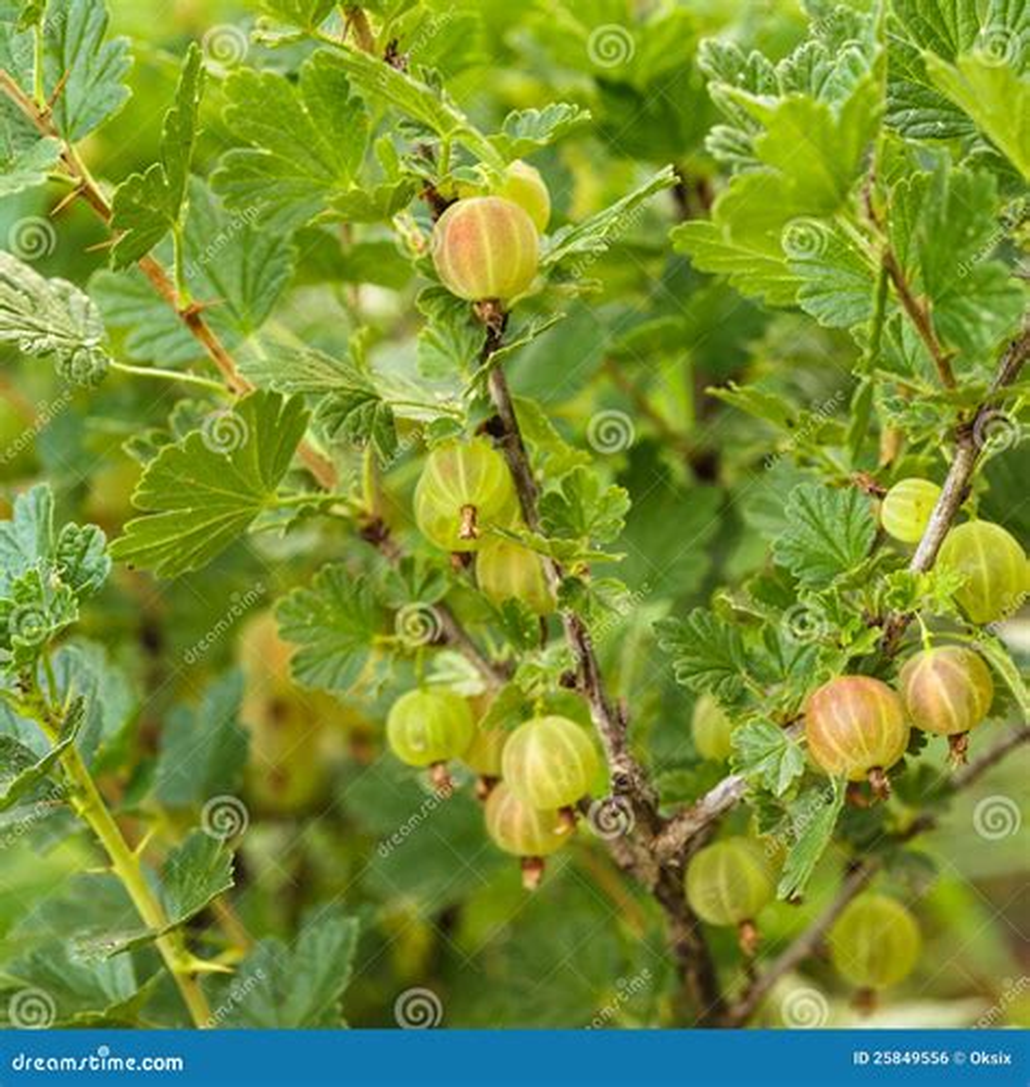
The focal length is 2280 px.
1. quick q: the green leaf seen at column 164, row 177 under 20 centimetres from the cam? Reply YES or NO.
NO
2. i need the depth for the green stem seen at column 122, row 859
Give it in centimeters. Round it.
37 centimetres
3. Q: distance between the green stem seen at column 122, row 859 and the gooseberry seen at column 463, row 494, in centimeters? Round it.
9 centimetres
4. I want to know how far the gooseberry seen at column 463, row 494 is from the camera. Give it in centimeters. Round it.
34 centimetres
